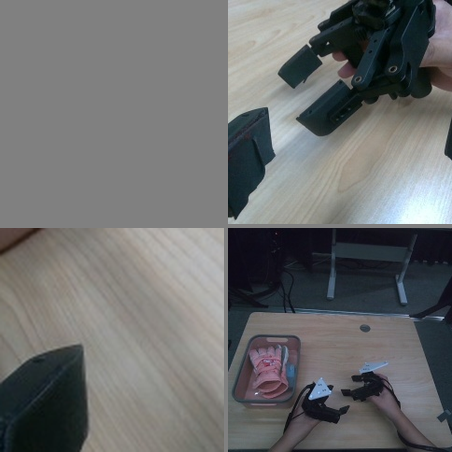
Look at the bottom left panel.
What's the z-distance of the spot at (137, 448) from the camera? In meters, please.
=> about 0.149 m
Next, the distance between the spot at (14, 421) and the spot at (55, 431). In meters, please.
=> about 0.015 m
When you look at this photo, can you tell me which of the two, the spot at (55, 431) or the spot at (220, 406), is positioned farther away from the camera that took it?
=> the spot at (220, 406)
what is distance of the spot at (106, 384) to the camera
In meters, please.
=> about 0.172 m
